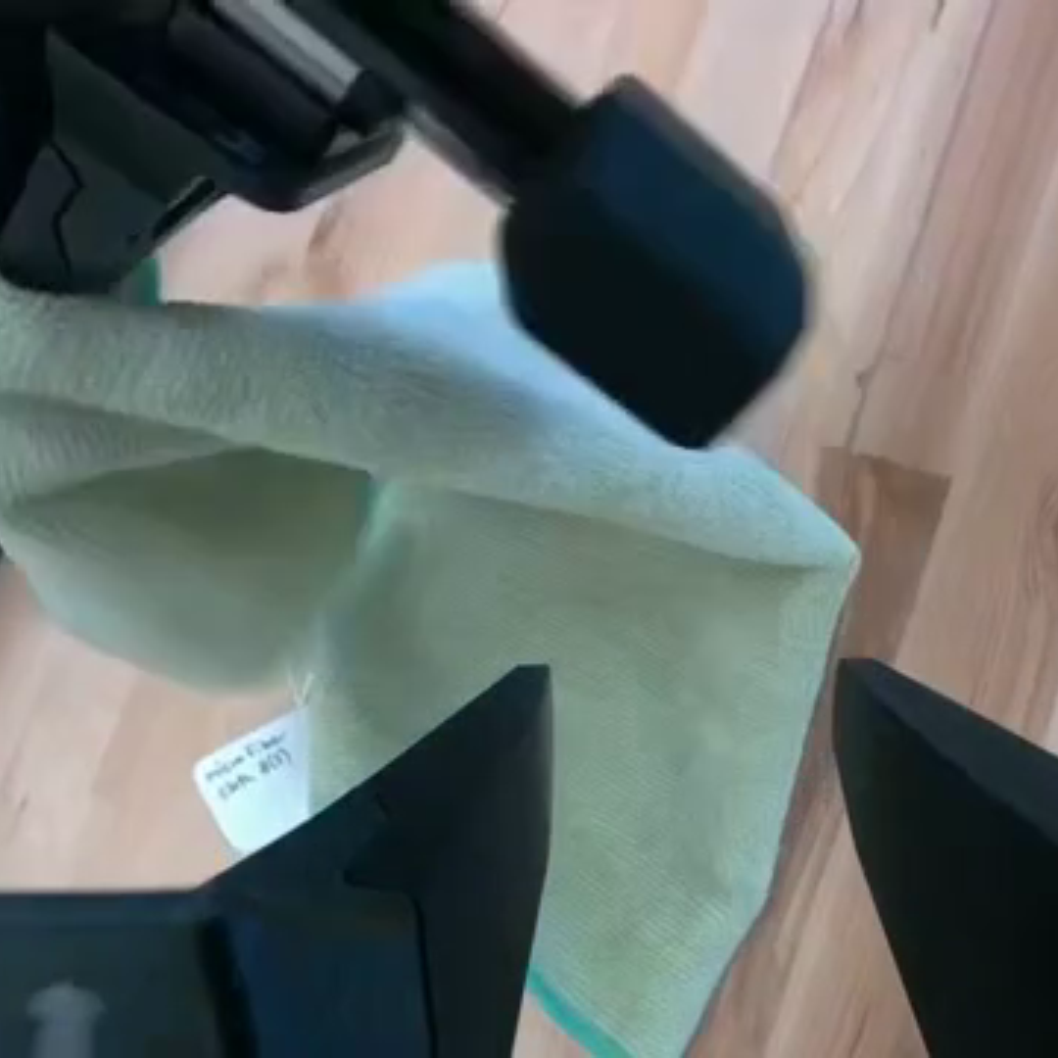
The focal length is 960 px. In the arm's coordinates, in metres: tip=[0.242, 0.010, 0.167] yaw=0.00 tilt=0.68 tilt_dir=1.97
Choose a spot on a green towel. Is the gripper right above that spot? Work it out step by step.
Green towel: at (365, 415)
Going straight down, the gripper lands at: (825, 762)
Gap right in the picture ≈ -0.055 m
Gap up in the picture ≈ 0.050 m
Picture right, in the arm's axes = (cos(yaw), sin(yaw)) = (cos(0.00), sin(0.00)) = (1.000, 0.000)
Picture up, in the arm's axes = (-sin(yaw), cos(yaw)) = (0.000, 1.000)
Move = gap right * picture right + gap up * picture up = -0.055 * (1.000, 0.000) + 0.050 * (0.000, 1.000) = (-0.055, 0.050) m
New position = tip + move = (0.242, 0.010) + (-0.055, 0.050) = (0.187, 0.060) m
Distance to move = sqrt((-0.055)^2 + 0.050^2) = 0.074 m
Lined up (within 0.02 m)? 0.074 >= 0.02, so no
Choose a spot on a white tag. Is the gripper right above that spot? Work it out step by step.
White tag: at (254, 774)
Going straight down, the gripper lands at: (825, 762)
Gap right in the picture ≈ -0.185 m
Gap up in the picture ≈ -0.001 m
Picture right, in the arm's axes = (cos(yaw), sin(yaw)) = (cos(0.00), sin(0.00)) = (1.000, 0.000)
Picture up, in the arm's axes = (-sin(yaw), cos(yaw)) = (0.000, 1.000)
Move = gap right * picture right + gap up * picture up = -0.185 * (1.000, 0.000) + (-0.001) * (0.000, 1.000) = (-0.185, -0.001) m
New position = tip + move = (0.242, 0.010) + (-0.185, -0.001) = (0.057, 0.009) m
Distance to move = sqrt((-0.185)^2 + (-0.001)^2) = 0.185 m
Lined up (within 0.02 m)? 0.185 >= 0.02, so no
